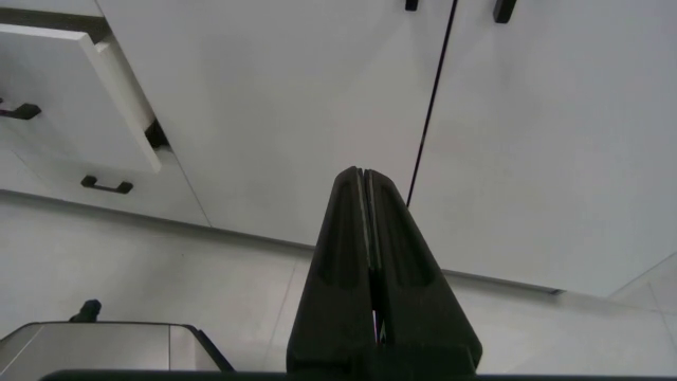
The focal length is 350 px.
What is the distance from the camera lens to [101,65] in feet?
1.508

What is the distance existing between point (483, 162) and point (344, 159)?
0.636ft

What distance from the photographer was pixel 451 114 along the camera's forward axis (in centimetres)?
42.5

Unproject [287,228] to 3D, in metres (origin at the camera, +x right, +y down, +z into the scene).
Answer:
(-0.098, 0.071, 0.683)

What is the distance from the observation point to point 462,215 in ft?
1.864

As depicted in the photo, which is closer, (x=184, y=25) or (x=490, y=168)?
(x=184, y=25)

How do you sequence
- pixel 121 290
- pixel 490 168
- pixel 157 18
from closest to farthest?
pixel 157 18 → pixel 490 168 → pixel 121 290

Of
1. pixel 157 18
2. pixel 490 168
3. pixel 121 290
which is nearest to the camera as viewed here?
pixel 157 18

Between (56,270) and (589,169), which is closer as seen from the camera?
(589,169)

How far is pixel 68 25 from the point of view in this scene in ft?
1.394

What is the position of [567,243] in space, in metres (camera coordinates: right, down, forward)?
(0.381, 0.086, 0.573)

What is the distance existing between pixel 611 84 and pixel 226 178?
0.540 metres

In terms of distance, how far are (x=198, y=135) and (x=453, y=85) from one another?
1.222ft

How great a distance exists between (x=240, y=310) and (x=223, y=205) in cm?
23.5

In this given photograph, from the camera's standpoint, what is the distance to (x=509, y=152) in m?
0.453

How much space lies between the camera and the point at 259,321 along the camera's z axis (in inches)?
28.38

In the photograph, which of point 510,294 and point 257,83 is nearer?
point 257,83

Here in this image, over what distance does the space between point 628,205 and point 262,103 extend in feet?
1.722

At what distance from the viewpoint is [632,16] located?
31.1 centimetres

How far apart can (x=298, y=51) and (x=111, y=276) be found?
699 millimetres

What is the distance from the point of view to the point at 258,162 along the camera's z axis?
0.550 meters

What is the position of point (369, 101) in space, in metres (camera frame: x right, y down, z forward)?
(0.040, -0.112, 0.429)

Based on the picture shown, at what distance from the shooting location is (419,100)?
41.6 centimetres
